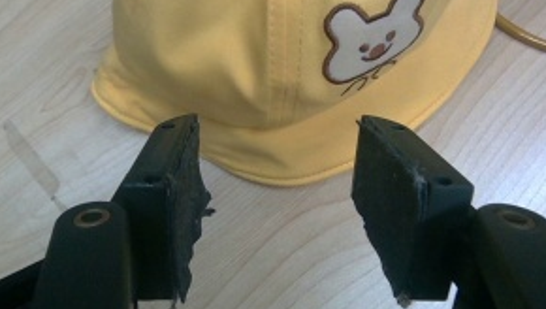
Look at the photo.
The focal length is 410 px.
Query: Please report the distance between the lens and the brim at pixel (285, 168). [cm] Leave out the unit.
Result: 21.4
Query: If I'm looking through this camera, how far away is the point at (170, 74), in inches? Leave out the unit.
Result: 6.5
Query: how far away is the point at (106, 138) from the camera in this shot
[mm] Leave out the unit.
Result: 233
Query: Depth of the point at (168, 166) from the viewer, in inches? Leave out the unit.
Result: 3.2
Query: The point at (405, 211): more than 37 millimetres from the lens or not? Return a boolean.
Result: true
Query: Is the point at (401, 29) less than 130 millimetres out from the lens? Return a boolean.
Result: false
